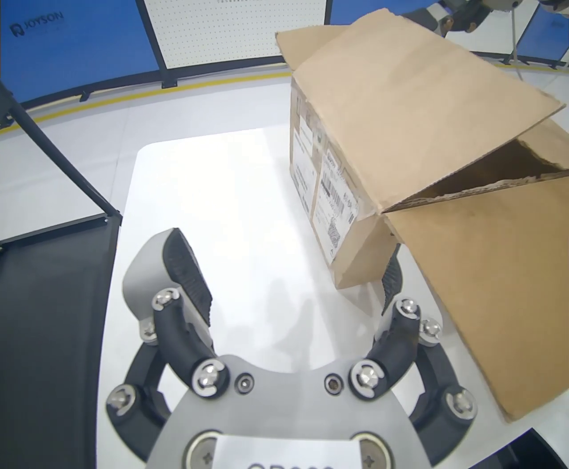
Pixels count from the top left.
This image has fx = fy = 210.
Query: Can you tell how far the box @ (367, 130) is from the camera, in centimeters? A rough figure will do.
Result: 17 centimeters.
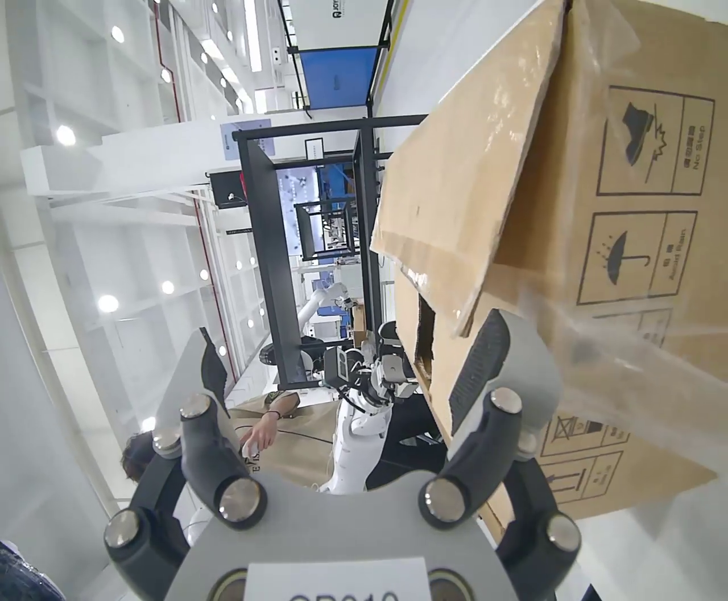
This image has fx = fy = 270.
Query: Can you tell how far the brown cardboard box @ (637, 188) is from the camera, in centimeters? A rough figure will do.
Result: 9 centimeters.
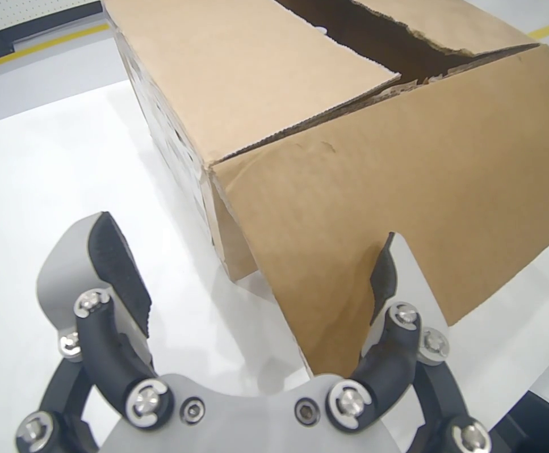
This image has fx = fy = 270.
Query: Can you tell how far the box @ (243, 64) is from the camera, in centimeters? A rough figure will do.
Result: 16 centimeters.
